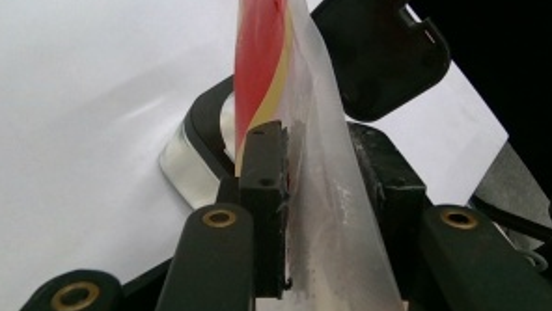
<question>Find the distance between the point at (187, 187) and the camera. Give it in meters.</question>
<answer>0.262</answer>
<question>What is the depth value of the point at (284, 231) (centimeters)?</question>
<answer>8.9</answer>
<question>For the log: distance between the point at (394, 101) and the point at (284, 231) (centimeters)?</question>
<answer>15.7</answer>
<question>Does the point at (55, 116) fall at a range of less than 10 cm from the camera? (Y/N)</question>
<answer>N.</answer>
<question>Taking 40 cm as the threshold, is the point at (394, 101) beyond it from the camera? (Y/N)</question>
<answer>N.</answer>
